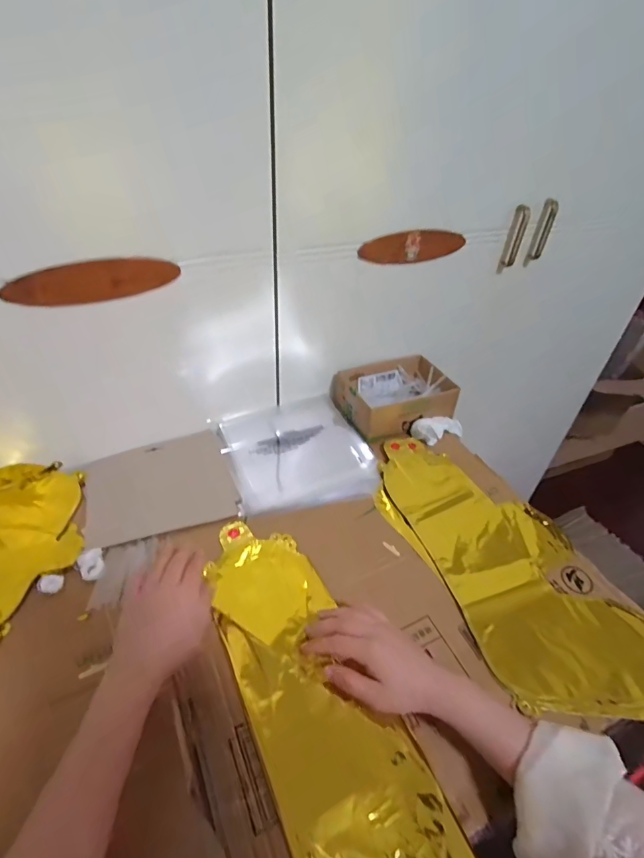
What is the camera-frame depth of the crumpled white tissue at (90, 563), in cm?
51.7
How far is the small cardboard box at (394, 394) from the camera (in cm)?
76.7
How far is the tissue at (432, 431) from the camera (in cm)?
74.6
